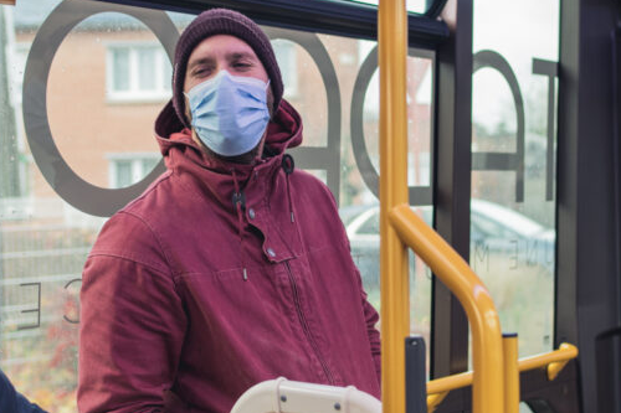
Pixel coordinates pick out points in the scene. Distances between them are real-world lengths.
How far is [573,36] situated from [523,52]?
0.20 m

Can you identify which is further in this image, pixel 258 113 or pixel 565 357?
pixel 565 357

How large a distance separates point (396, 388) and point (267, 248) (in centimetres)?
71

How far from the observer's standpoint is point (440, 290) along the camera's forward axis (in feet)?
9.36

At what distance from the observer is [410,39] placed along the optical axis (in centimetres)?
261

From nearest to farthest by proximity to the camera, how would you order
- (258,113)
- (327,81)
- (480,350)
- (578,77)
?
(480,350)
(258,113)
(327,81)
(578,77)

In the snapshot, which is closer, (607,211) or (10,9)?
(10,9)

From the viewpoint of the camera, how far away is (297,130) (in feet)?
6.85

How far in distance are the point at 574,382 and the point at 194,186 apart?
177cm

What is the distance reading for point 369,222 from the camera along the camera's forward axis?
9.02 ft

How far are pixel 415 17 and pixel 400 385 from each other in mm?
1584

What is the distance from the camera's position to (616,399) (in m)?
3.28

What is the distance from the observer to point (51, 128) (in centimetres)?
207

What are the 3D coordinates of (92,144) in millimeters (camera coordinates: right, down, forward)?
(-476, -138, 2152)

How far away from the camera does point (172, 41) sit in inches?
88.8

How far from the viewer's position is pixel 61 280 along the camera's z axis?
211cm

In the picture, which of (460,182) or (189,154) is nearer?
(189,154)

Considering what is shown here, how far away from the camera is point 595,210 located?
3258 millimetres

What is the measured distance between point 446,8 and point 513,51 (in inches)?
17.7

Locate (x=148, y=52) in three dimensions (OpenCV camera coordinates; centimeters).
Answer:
(-37, -35, 223)

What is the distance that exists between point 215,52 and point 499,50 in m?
1.38

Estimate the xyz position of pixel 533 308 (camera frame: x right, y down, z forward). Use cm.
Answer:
(76, 35, 329)

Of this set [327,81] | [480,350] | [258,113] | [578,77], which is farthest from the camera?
[578,77]
